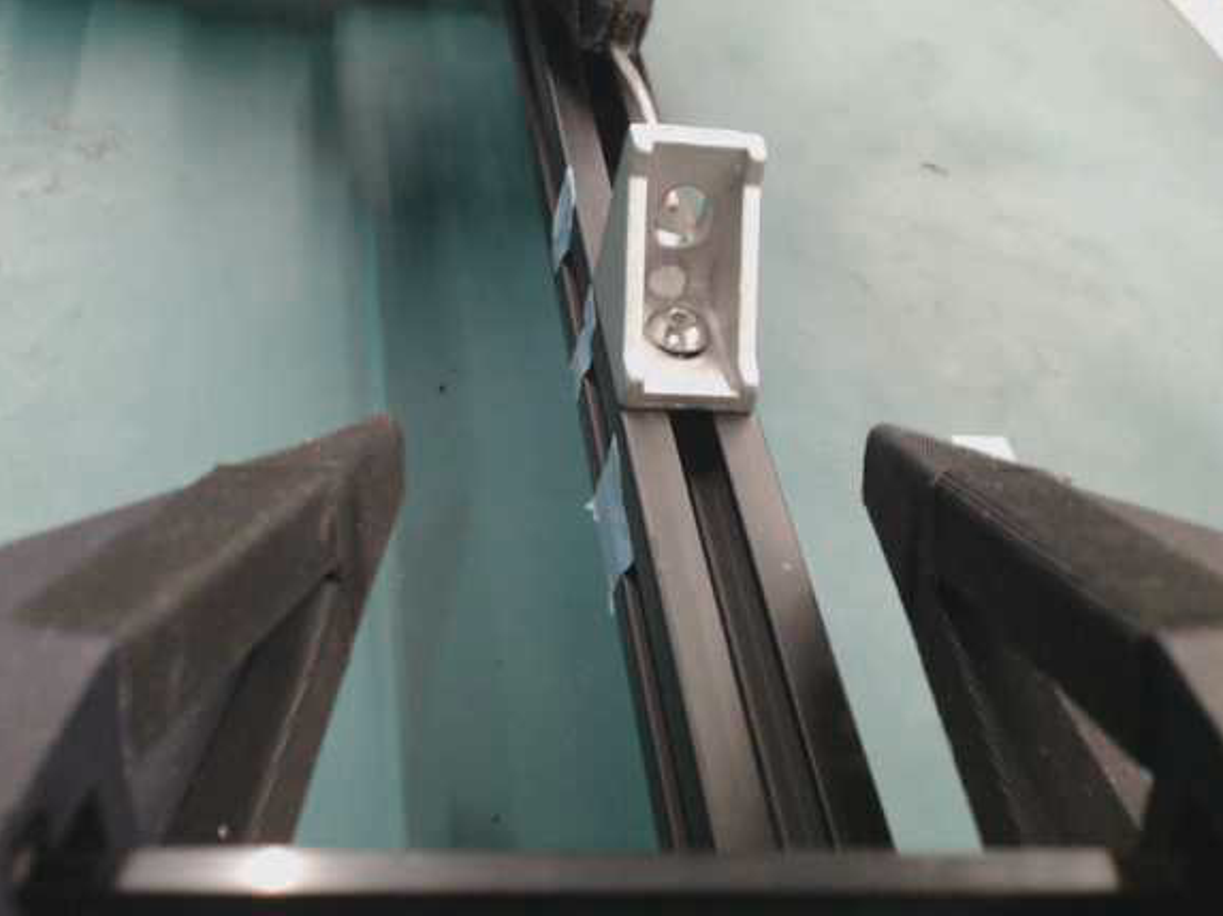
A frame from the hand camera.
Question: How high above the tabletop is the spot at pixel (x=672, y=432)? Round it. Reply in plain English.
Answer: It's 4cm up.

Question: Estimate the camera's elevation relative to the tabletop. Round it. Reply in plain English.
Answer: It's 16cm up.

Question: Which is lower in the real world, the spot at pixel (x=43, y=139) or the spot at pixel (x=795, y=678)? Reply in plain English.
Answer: The spot at pixel (x=43, y=139) is lower.

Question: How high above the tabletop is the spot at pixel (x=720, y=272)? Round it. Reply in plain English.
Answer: Its height is 4cm.

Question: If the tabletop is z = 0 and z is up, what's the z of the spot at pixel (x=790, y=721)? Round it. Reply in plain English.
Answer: It's 4cm up.

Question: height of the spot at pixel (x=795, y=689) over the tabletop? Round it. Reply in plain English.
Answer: Its height is 4cm.

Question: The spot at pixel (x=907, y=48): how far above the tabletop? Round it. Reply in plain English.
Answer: Its height is 0cm.

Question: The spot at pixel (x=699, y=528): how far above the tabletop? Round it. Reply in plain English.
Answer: Its height is 3cm.

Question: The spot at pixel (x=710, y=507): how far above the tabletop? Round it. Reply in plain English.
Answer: It's 3cm up.

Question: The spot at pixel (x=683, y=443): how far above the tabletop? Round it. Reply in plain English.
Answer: It's 3cm up.

